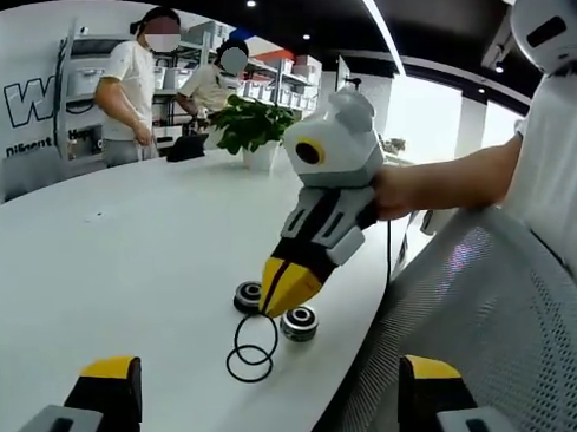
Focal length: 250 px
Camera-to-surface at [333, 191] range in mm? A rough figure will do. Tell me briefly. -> Approximately 227 millimeters.
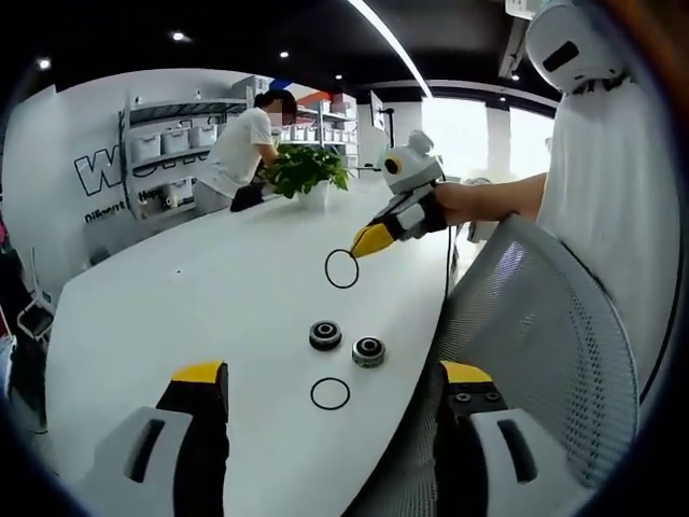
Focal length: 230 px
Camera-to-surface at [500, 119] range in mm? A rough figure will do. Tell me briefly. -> Approximately 3536 millimeters.
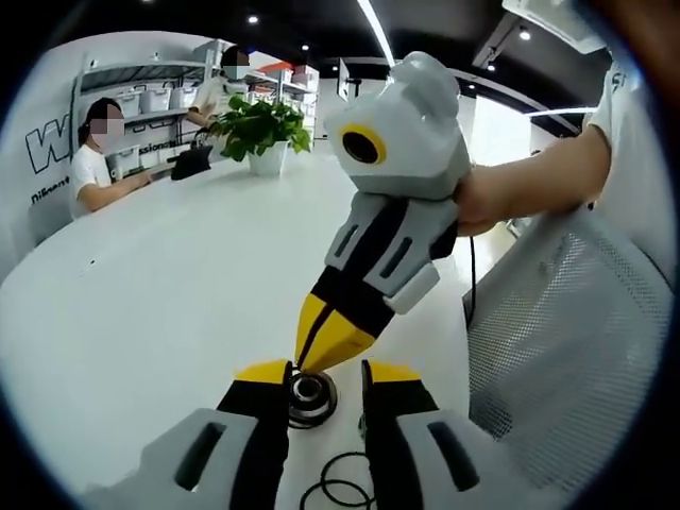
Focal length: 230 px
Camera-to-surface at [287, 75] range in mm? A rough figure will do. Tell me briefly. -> Approximately 2770 millimeters.
